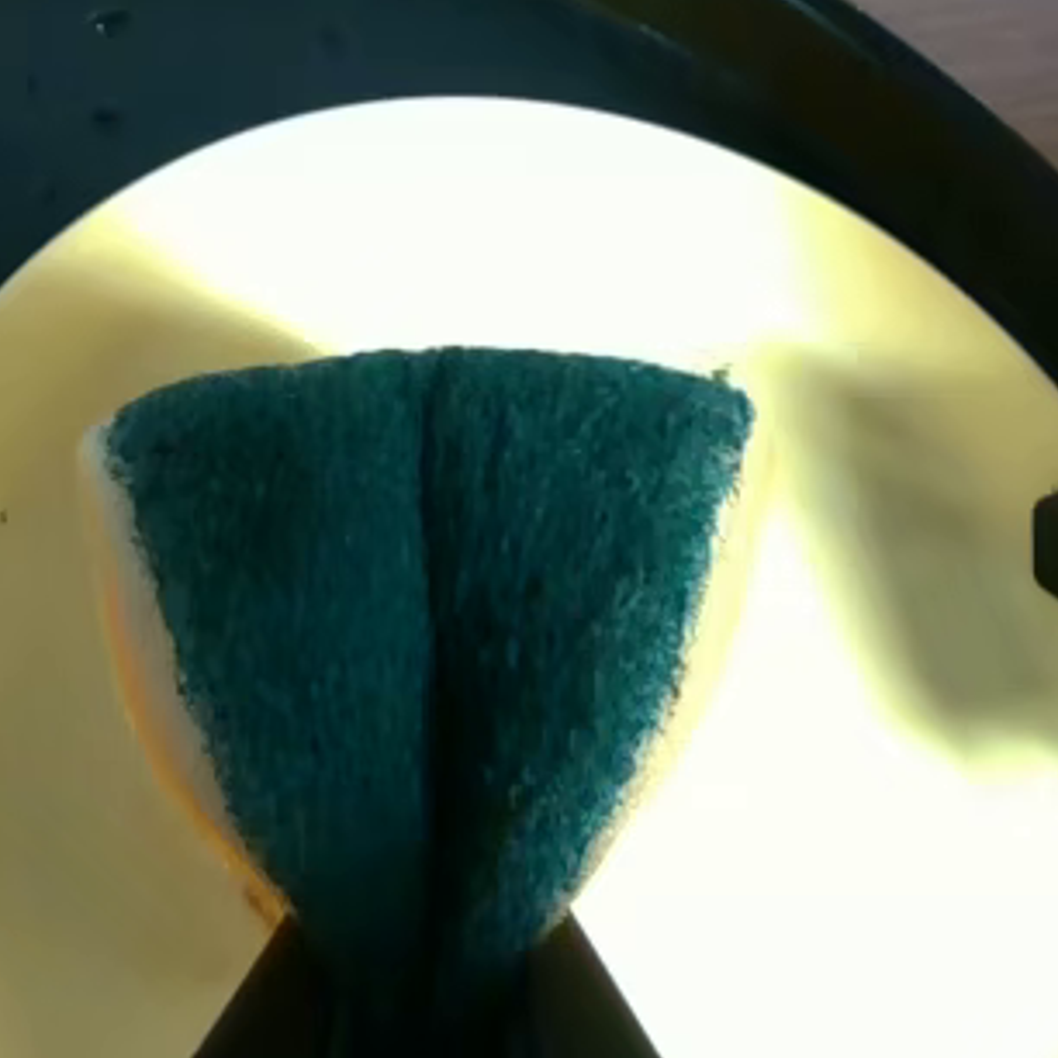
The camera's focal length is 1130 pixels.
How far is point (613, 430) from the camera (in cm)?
8.2
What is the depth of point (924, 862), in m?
0.170
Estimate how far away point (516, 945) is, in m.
0.073
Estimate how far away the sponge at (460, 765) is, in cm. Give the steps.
True size ≈ 4.4 cm
Endpoints: (405, 352), (490, 990)
Size in pixels = sqrt((490 - 405)^2 + (990 - 352)^2) = 644 px
Depth = focal length * true size / size in pixels = 1130 * 4.4 / 644 = 7.7 cm
